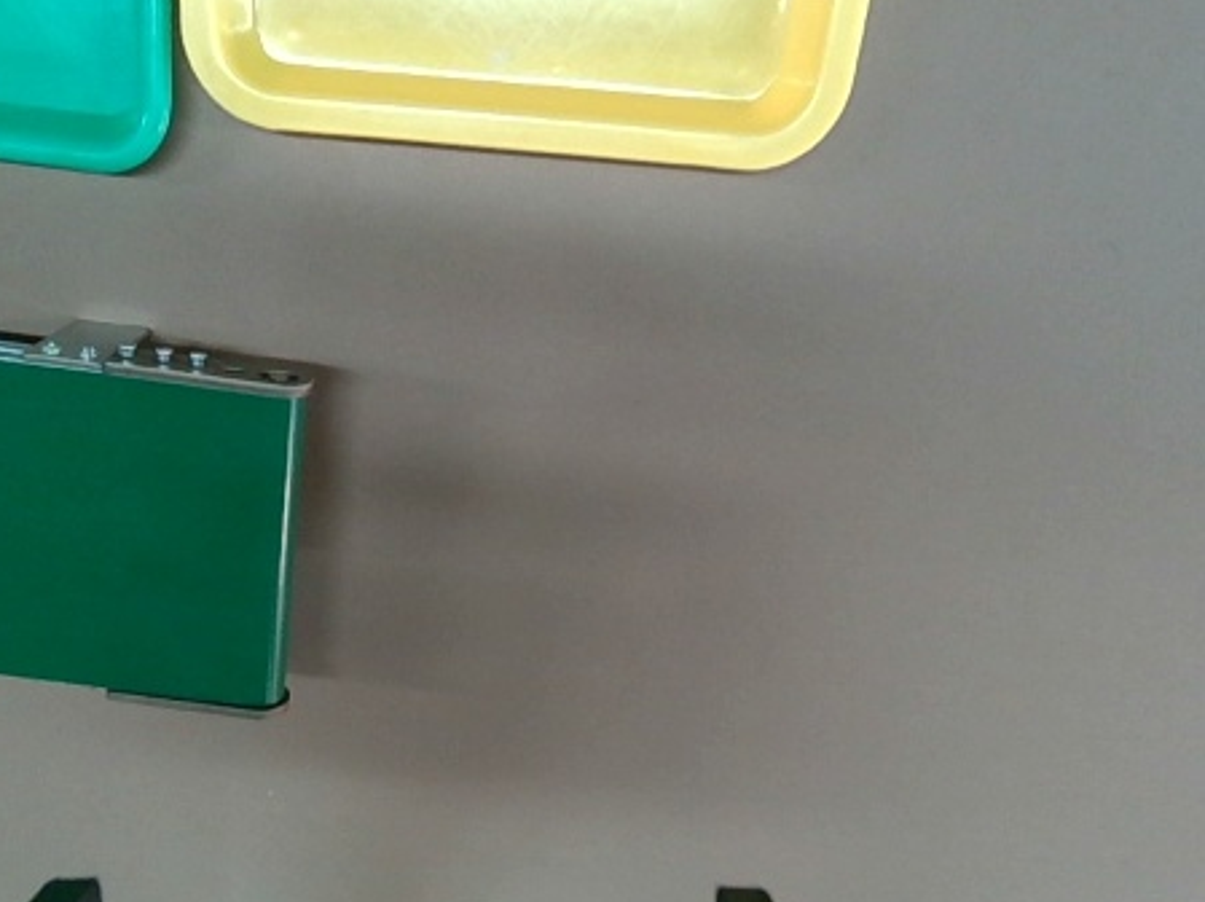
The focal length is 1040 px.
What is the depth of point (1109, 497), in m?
0.505
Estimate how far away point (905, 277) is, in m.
0.464
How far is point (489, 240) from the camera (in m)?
0.462
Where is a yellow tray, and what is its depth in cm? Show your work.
Location: (597, 20)
Opposite edges: (183, 26), (862, 26)
Size in the image = 862 - 183 = 679 px
Actual size ≈ 26.4 cm
Distance from the camera = focal length × actual size / size in the image = 1040 × 26.4 / 679 = 40.4 cm
